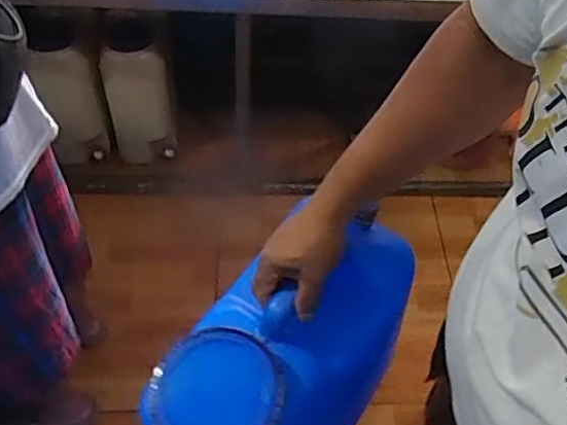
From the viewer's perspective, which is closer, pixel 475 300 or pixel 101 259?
pixel 475 300

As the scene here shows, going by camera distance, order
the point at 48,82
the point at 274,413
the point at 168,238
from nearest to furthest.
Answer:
1. the point at 274,413
2. the point at 48,82
3. the point at 168,238

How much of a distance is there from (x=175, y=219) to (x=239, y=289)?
106.9 cm

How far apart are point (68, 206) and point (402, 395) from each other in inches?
32.82

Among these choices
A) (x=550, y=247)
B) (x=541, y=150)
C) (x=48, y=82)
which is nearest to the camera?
(x=541, y=150)

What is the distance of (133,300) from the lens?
153.4cm

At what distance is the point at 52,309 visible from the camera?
99.6 centimetres

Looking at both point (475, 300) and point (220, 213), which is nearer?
point (475, 300)

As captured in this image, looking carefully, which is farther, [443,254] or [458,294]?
[443,254]

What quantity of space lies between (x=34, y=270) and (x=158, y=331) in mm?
542

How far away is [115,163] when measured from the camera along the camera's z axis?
1763mm

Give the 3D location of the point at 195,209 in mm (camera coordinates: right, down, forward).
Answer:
(-257, -10, 1748)

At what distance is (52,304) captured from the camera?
99.5 cm

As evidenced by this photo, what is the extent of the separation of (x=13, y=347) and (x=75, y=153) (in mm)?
852

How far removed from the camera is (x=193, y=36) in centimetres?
154.3

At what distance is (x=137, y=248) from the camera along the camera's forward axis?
1.585 m

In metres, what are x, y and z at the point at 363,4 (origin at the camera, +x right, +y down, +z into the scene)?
(0.179, -0.464, 1.293)

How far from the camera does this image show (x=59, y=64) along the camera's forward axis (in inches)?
57.55

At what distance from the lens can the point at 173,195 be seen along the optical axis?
177.4 cm

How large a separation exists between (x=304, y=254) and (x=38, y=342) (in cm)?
62.2

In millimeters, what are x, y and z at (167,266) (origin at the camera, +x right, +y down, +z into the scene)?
(-308, 141, 1604)

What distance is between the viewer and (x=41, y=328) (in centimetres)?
98.2

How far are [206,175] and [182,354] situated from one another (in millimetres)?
1298
